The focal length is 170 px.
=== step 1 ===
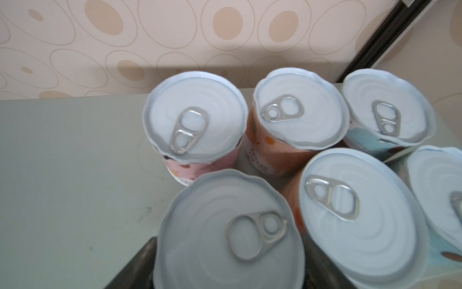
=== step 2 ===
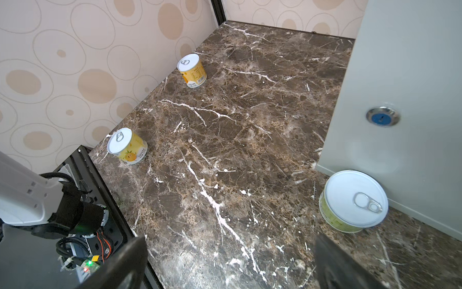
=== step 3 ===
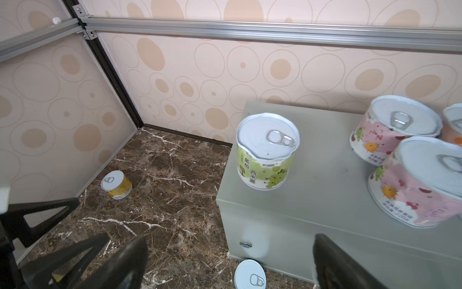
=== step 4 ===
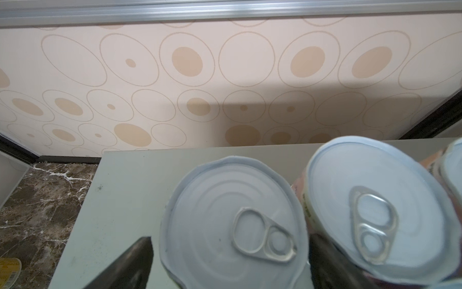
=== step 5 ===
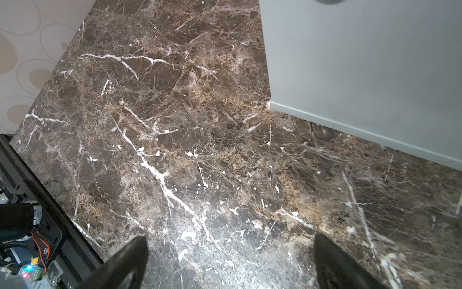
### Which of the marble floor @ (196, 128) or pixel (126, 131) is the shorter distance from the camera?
That would be the marble floor @ (196, 128).

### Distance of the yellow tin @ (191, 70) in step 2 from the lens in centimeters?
Roughly 52.3 centimetres.

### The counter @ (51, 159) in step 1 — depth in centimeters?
The depth is 15.9 centimetres.

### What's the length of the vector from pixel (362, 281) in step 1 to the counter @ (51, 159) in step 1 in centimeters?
approx 25.1 centimetres

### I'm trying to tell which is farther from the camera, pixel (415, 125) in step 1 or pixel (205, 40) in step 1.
Pixel (205, 40) in step 1, I'd say.

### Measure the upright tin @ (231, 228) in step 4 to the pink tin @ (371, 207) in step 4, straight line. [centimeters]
That's roughly 7.6 centimetres.

